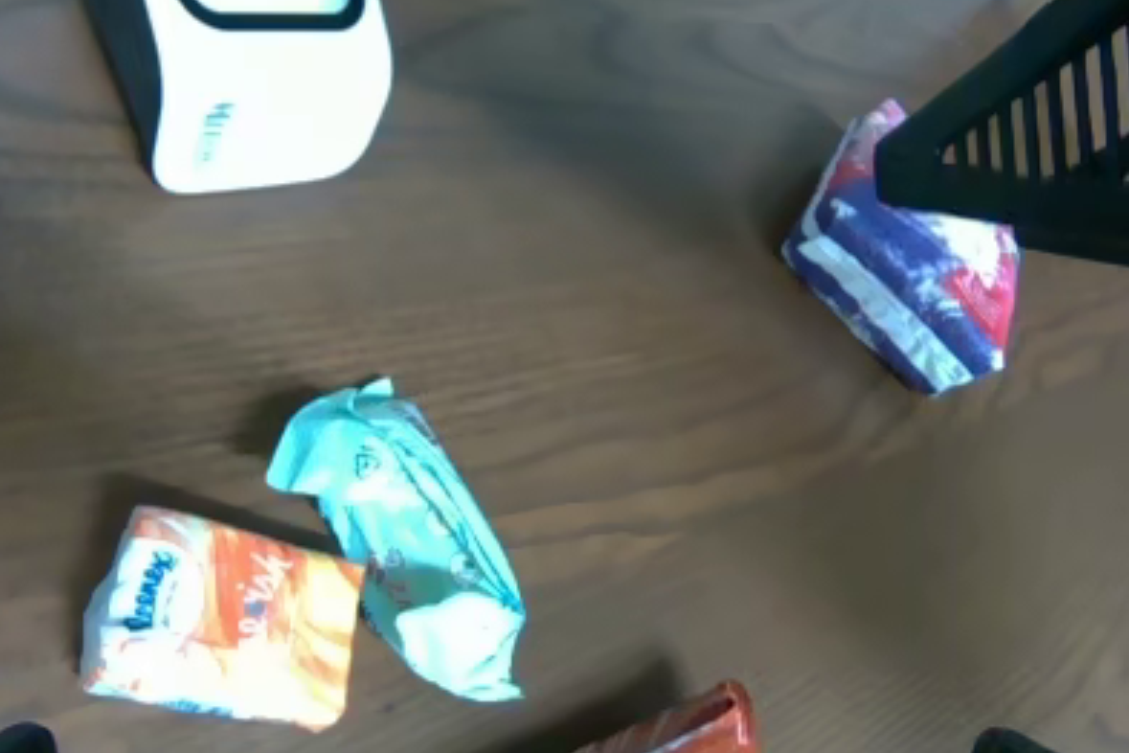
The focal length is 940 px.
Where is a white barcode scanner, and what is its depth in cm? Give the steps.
Location: (231, 12)
Edges: (110, 61), (392, 61)
Size in pixels = 392 - 110 = 282 px
Physical size ≈ 10.1 cm
Depth = focal length * physical size / size in pixels = 940 * 10.1 / 282 = 33.7 cm
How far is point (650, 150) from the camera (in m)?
0.50
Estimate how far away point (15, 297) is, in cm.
30.5
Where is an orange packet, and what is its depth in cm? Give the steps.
Location: (219, 622)
Edges: (95, 595), (349, 643)
Size in pixels = sqrt((349 - 95)^2 + (643 - 595)^2) = 258 px
Physical size ≈ 7.4 cm
Depth = focal length * physical size / size in pixels = 940 * 7.4 / 258 = 27.0 cm
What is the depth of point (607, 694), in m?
0.37
